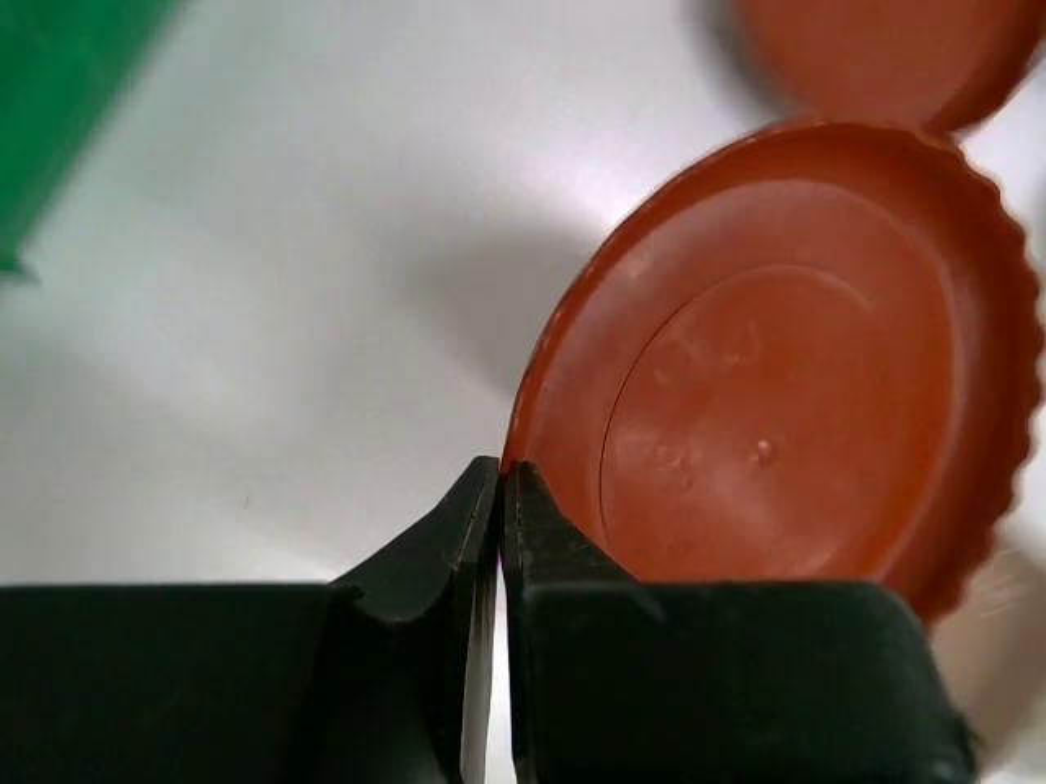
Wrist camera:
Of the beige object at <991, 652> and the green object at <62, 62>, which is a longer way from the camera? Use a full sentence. Between the green object at <62, 62> and the beige object at <991, 652>, the one that lies farther from the camera is the beige object.
